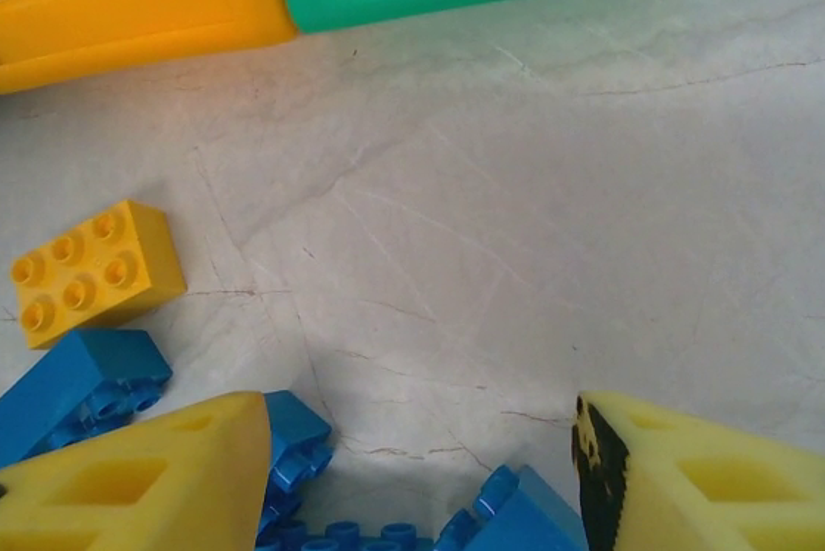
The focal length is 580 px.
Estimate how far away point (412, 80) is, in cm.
19.5
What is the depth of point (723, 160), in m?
0.165
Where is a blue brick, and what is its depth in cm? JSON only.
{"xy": [101, 377], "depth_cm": 16.2}
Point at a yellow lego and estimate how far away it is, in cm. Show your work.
Position in the image: (111, 268)
Edge pixels: (72, 229), (116, 324)
Span in pixels = √((116 - 72)² + (324 - 229)²) = 105 px
Physical span ≈ 3.5 cm
Depth = focal length × physical span / span in pixels = 580 × 3.5 / 105 = 19.3 cm
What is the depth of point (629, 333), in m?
0.160
